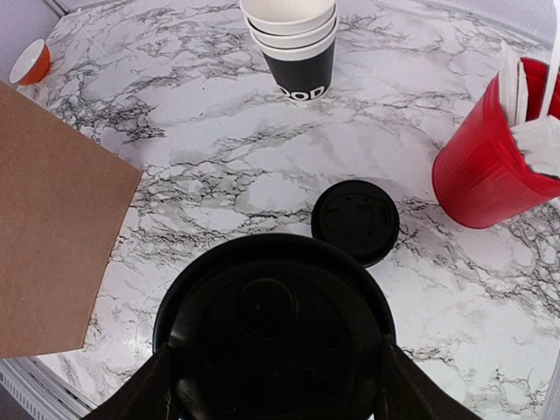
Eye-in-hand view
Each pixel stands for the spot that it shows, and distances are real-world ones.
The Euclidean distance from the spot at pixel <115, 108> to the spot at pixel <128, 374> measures 37.9 centimeters.
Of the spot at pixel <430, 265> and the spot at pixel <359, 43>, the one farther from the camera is the spot at pixel <359, 43>.
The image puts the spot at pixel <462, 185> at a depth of 23.4 centimeters.
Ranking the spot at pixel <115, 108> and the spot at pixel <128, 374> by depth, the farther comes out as the spot at pixel <115, 108>.
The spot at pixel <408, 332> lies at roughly 26.5 centimeters from the camera.
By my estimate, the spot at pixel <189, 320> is 8.8 centimeters from the camera.
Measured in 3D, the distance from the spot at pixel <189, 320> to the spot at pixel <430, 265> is 26.8 centimeters.
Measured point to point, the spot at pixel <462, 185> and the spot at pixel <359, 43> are 24.6 centimeters apart.
